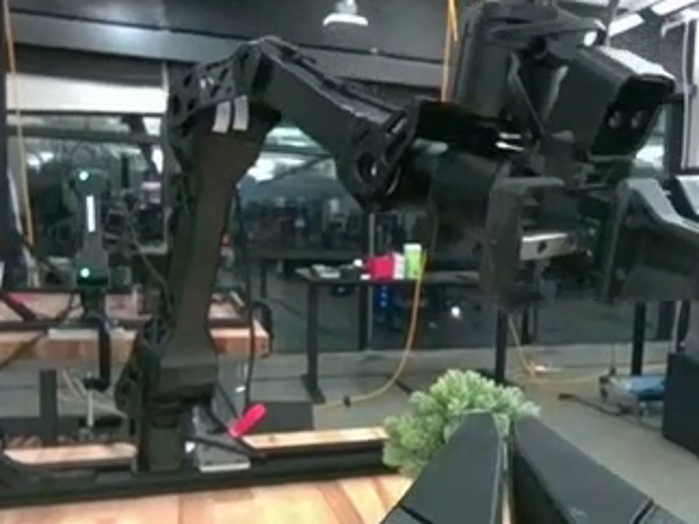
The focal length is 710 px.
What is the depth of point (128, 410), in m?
0.713
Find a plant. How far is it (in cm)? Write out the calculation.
Pixel: (462, 395)
Edges: (389, 440), (514, 388)
Size in pixels = √((514 − 389)² + (440 − 388)²) = 135 px
True size ≈ 12.0 cm
Depth = focal length × true size / size in pixels = 710 × 12.0 / 135 = 63.1 cm
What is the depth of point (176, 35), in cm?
443.3
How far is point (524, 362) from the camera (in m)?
5.288
